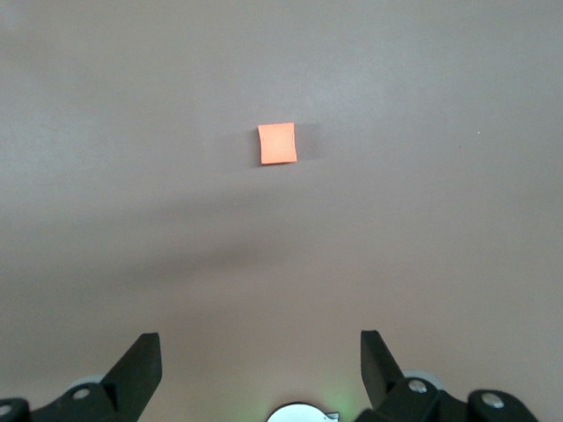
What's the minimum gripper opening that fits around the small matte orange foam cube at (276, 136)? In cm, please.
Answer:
From the image, the width of the small matte orange foam cube at (276, 136) is estimated at 6.0 cm.
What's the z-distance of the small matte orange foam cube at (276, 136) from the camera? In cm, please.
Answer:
From the viewpoint of this photo, the small matte orange foam cube at (276, 136) is 59.6 cm away.
